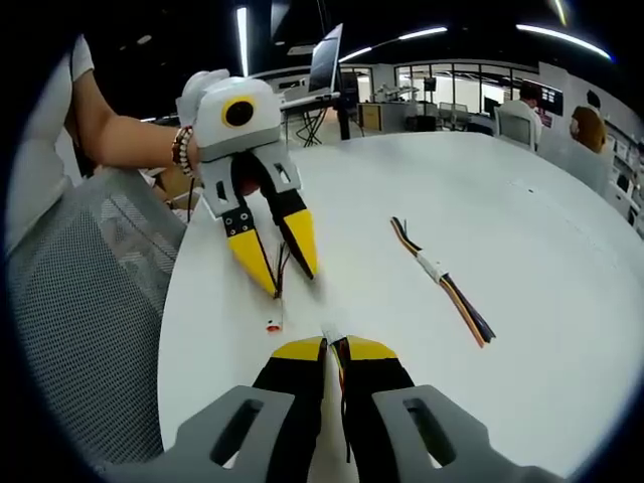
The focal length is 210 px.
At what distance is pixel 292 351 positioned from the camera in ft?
0.30

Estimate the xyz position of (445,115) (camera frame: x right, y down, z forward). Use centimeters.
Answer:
(272.4, -309.9, 381.9)

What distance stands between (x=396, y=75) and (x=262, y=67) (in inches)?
154.53

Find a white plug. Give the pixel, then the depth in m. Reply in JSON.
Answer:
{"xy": [329, 332], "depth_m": 0.138}

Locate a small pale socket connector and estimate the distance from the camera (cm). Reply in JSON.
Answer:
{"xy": [273, 326], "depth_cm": 14.6}

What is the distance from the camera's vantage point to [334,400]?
100 millimetres

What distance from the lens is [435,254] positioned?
0.601 ft

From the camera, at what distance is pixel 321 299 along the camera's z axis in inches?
6.38

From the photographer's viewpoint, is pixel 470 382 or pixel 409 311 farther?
pixel 409 311

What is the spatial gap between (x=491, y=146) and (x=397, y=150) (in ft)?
1.45

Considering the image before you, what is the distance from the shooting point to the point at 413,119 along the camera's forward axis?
13.056ft

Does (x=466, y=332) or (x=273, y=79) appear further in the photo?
(x=273, y=79)

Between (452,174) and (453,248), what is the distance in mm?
222

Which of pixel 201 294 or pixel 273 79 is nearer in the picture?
pixel 201 294

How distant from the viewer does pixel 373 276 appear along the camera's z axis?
174 millimetres

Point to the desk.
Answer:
[522, 201]

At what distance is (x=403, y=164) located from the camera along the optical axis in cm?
38.0

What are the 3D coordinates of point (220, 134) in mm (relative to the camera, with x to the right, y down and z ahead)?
(-75, -77, 119)

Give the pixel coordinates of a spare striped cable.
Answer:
(444,277)

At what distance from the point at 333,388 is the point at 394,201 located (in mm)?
228

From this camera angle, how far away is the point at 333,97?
0.49 metres
